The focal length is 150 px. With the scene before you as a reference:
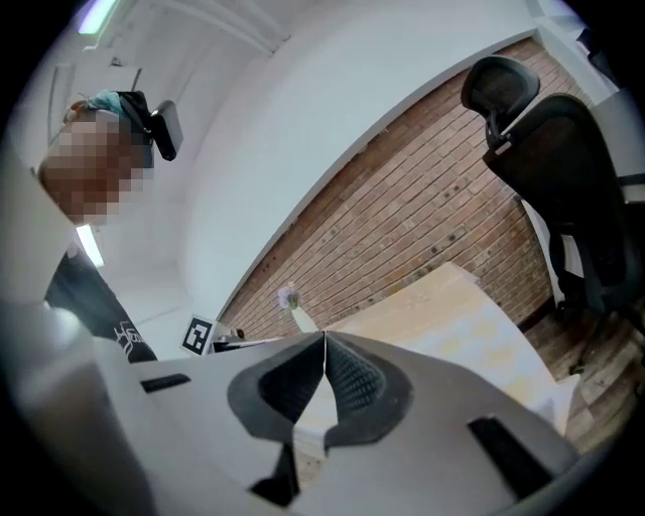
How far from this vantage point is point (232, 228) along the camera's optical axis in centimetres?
119.6

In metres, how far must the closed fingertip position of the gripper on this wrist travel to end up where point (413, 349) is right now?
0.318

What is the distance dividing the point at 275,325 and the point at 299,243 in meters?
0.892

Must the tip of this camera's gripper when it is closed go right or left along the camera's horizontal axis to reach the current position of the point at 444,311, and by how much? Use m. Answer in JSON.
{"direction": "right", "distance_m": 0.312}

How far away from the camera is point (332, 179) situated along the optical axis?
856mm

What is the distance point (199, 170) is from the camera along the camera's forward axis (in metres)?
1.380

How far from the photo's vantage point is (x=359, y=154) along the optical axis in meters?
0.750

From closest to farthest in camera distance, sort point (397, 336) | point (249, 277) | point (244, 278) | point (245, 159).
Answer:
1. point (397, 336)
2. point (245, 159)
3. point (244, 278)
4. point (249, 277)

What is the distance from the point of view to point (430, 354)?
0.779 ft

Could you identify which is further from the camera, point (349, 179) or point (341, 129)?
point (349, 179)

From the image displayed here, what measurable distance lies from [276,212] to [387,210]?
26.12 inches

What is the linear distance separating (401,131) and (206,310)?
3.146 metres

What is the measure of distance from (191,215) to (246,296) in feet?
4.479

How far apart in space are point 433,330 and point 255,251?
1146mm

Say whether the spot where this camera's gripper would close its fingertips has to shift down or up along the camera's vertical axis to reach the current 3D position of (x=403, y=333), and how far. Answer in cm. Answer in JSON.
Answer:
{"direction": "down", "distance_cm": 15.4}

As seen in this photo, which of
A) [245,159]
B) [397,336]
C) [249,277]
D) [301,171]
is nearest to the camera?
[397,336]

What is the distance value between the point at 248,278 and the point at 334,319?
38.12 inches

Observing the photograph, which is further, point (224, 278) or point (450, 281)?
point (224, 278)

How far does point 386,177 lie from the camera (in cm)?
71.5

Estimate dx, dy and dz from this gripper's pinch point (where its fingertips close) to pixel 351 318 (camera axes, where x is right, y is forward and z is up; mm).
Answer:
(148, 656, -267)

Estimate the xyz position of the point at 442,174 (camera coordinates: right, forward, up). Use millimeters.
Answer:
(580, 581, 408)

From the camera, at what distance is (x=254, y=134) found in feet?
2.937

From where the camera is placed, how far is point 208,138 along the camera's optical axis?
1212 mm

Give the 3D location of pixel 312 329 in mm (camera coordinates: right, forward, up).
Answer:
(-59, 740, -365)

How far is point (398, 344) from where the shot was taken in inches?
13.49

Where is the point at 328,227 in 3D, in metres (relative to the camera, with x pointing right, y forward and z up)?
(0.023, 0.932, 0.191)
